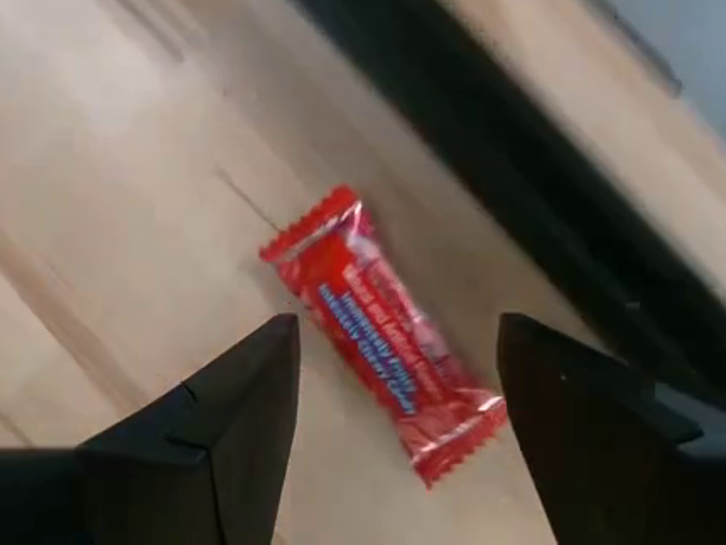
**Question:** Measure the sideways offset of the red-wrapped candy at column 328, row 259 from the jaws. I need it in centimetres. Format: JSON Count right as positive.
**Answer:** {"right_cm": -1.6}

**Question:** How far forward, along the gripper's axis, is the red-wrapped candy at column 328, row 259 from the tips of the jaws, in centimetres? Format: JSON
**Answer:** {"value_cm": 0.9}

